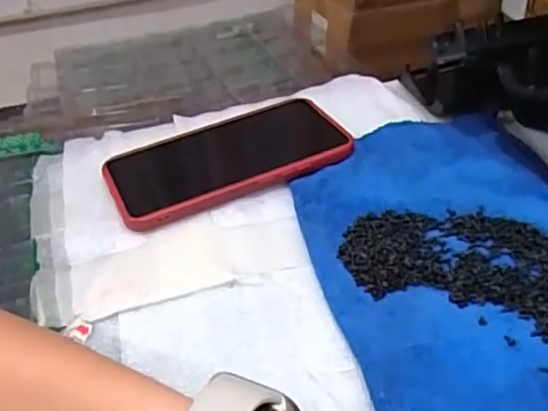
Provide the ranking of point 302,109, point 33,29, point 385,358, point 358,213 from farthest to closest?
point 33,29
point 302,109
point 358,213
point 385,358

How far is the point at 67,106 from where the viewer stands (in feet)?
5.074

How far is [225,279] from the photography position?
0.359m

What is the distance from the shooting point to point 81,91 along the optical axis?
1516mm

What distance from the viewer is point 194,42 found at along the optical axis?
1.564 metres

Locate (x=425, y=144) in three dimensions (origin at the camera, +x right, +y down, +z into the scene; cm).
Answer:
(10.3, -4.2, 43.3)

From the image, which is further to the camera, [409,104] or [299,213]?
[409,104]

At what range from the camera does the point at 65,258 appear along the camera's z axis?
0.381m

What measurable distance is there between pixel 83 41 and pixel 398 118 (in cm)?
138.7

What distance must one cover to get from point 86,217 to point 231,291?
0.388ft

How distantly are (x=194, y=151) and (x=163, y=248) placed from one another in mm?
100

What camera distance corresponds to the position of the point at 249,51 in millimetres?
1614

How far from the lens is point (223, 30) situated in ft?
5.770

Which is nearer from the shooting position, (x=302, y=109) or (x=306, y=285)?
(x=306, y=285)

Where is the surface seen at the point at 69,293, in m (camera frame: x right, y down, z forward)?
(-0.118, 0.051, 0.356)

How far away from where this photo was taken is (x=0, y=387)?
9.81 inches

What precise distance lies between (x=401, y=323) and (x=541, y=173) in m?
0.153

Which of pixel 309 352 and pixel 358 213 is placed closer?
pixel 309 352

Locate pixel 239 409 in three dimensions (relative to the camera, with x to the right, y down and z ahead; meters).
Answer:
(-0.012, 0.069, 0.216)

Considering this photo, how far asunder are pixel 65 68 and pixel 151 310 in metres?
1.355

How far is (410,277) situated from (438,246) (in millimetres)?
32

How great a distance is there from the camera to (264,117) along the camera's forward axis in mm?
467

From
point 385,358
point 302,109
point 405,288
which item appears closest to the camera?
point 385,358
